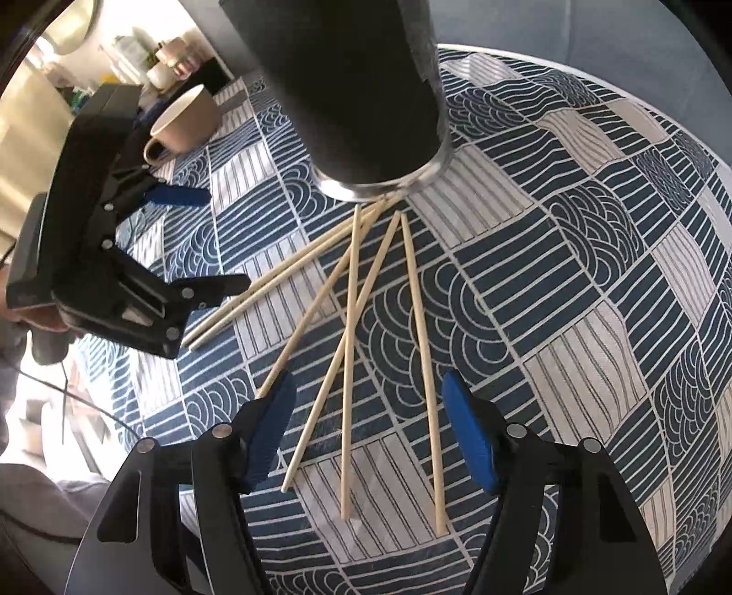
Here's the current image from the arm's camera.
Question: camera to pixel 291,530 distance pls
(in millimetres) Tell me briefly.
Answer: Around 134 mm.

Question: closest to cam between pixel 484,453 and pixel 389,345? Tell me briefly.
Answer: Looks like pixel 484,453.

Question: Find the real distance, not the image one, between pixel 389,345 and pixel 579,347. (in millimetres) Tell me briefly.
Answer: Just about 115 mm.

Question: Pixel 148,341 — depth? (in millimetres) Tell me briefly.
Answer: Looks like 111 mm.

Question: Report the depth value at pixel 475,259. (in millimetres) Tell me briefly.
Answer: 160 mm or so.

